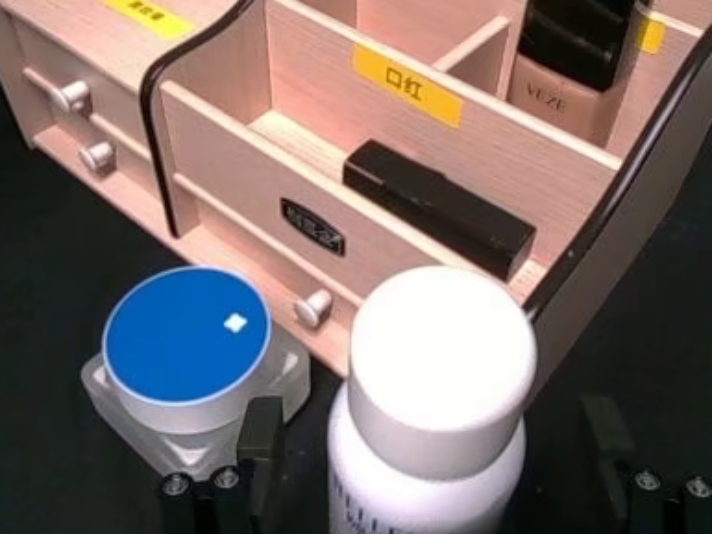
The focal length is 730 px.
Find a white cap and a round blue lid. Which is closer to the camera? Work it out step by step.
White cap: pixel (444, 346), depth ~ 13.9 cm
Round blue lid: pixel (189, 329), depth ~ 23.7 cm
Comparison: 13.9 < 23.7
Closer: white cap
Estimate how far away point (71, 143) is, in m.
0.36
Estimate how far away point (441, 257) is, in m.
0.22
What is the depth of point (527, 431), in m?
0.28
